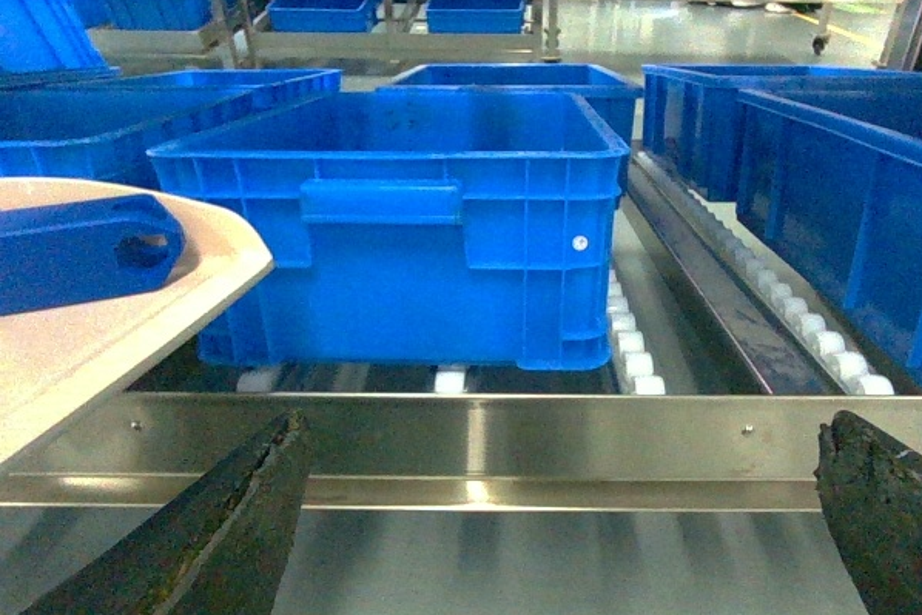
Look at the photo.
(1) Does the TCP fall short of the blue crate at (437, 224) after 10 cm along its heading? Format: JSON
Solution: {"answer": true}
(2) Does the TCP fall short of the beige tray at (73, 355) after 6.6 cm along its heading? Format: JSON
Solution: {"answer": true}
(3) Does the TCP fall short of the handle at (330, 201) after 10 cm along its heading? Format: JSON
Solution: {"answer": true}
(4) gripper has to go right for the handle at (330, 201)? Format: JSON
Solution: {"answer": false}
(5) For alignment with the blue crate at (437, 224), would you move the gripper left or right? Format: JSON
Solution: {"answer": "left"}
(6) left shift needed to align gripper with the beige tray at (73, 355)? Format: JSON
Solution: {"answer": true}
